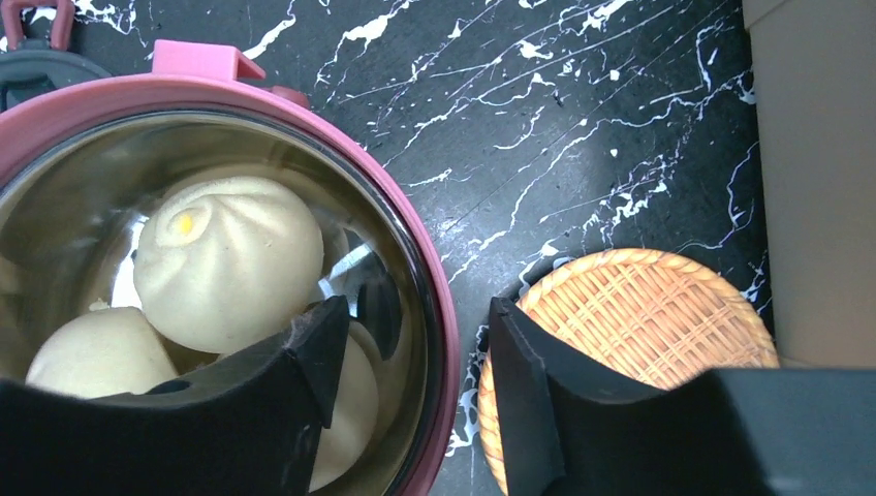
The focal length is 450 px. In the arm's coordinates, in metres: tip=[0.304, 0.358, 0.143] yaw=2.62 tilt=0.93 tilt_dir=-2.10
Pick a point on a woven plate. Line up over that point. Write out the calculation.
Woven plate: at (636, 305)
Where the gripper would land: (422, 293)
Error right in the image ≈ 0.127 m
Error up in the image ≈ -0.008 m
Image right, in the arm's axes = (cos(yaw), sin(yaw)) = (cos(2.62), sin(2.62)) = (-0.867, 0.498)
Image up, in the arm's axes = (-sin(yaw), cos(yaw)) = (-0.498, -0.867)
Move = error right × image right + error up × image up = 0.127 × (-0.867, 0.498) + (-0.008) × (-0.498, -0.867) = (-0.106, 0.070) m
Target = tip + move = (0.304, 0.358) + (-0.106, 0.070) = (0.198, 0.428) m
Distance to move = √((-0.106)² + 0.070²) = 0.127 m
Already lined up (within 0.02 m)? 0.127 ≥ 0.02, so no
